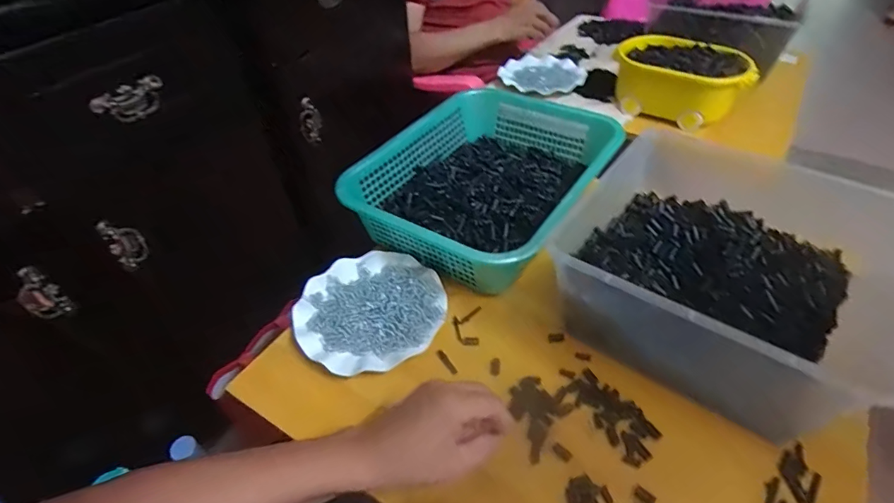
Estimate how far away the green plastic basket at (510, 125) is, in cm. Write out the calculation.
Endpoints: (335, 194), (624, 133)
Physical span: about 44.5 cm
Span in the image = sqrt((624 - 335)^2 + (194 - 133)^2) = 295 px
Focal length: about 460 px
Distance = focal length * physical span / span in the image = 460 * 44.5 / 295 = 69.4 cm
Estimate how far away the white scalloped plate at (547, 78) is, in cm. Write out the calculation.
Endpoints: (498, 69), (585, 82)
Physical span: about 20.1 cm
Span in the image = sqrt((585 - 498)^2 + (82 - 69)^2) = 88 px
Distance = focal length * physical span / span in the image = 460 * 20.1 / 88 = 105.1 cm
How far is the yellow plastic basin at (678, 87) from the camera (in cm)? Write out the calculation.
Endpoints: (615, 51), (759, 79)
Physical span: about 28.6 cm
Span in the image = sqrt((759 - 615)^2 + (79 - 51)^2) = 147 px
Distance = focal length * physical span / span in the image = 460 * 28.6 / 147 = 89.5 cm
